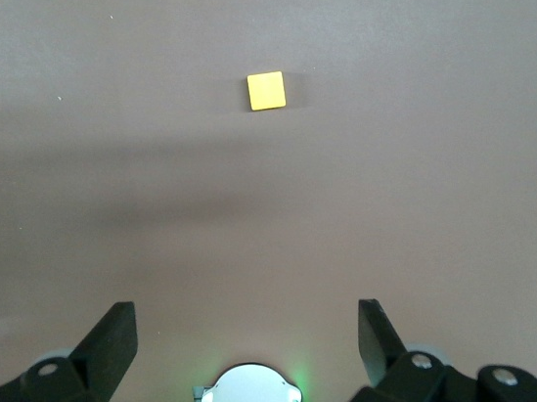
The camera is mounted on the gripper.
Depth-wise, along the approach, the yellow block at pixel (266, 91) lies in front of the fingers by 0.395 meters.
